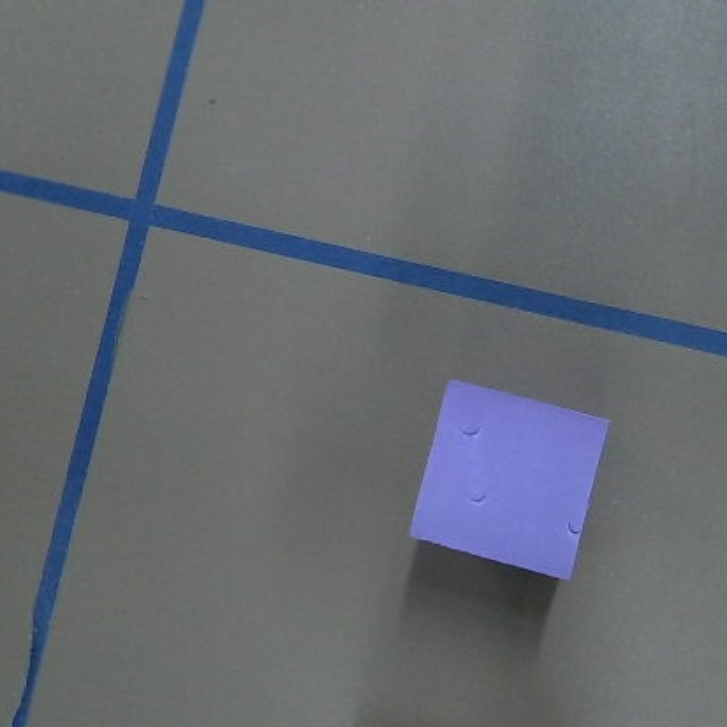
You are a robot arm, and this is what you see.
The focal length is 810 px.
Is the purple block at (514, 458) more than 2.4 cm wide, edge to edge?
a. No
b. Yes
b.

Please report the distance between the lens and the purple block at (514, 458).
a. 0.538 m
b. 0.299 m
b.

